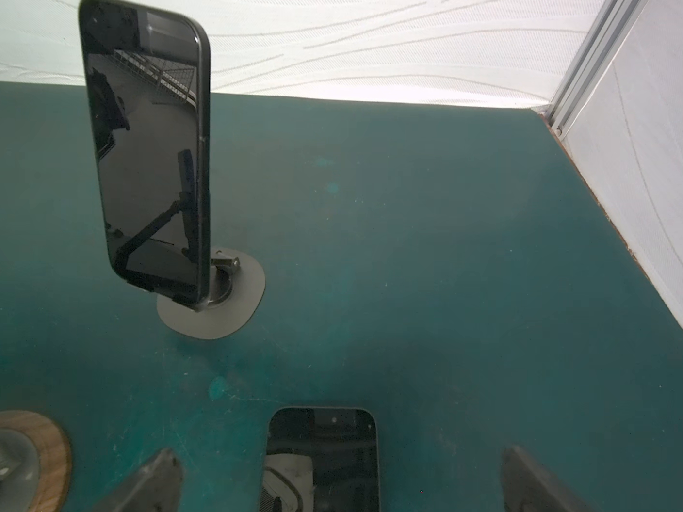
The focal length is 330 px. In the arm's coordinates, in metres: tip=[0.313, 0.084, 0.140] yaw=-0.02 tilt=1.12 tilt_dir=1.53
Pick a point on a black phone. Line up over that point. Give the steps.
Black phone: at (152, 148)
Going straight down, the gripper lands at: (324, 507)
Offset right in the image: about -0.100 m
Offset up in the image: about 0.145 m
Image right, in the arm's axes = (cos(yaw), sin(yaw)) = (cos(-0.02), sin(-0.02)) = (1.000, -0.020)
Image up, in the arm's axes = (-sin(yaw), cos(yaw)) = (0.020, 1.000)
Move = offset right * image right + offset up * image up = -0.100 * (1.000, -0.020) + 0.145 * (0.020, 1.000) = (-0.097, 0.147) m
Goal = tip + move = (0.313, 0.084) + (-0.097, 0.147) = (0.216, 0.231) m
Length of the move = sqrt((-0.097)^2 + 0.147^2) = 0.176 m
Already lined up (within 0.02 m)? 0.176 >= 0.02, so no
